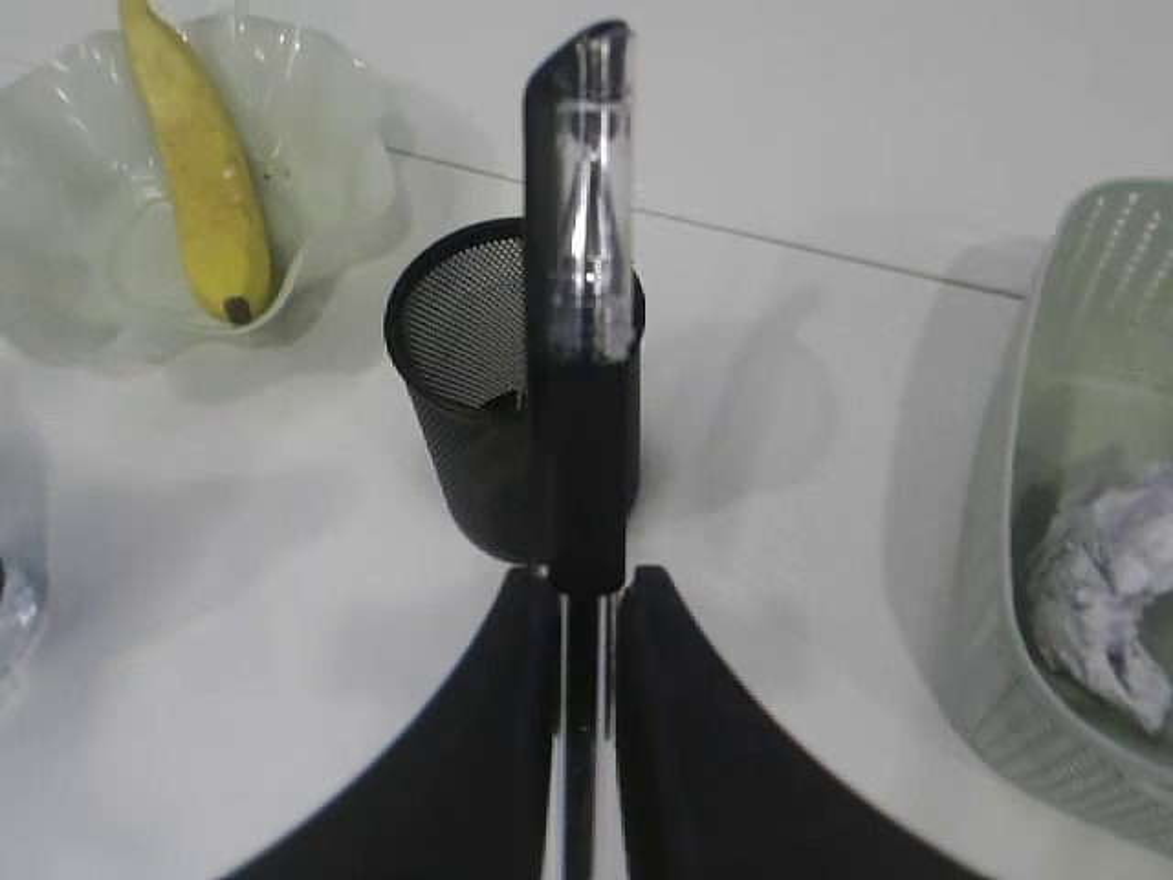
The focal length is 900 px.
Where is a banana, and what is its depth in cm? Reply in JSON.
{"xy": [209, 182], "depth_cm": 42.7}
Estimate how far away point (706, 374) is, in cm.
39.0
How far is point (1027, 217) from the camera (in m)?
0.43
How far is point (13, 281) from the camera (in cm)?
41.1
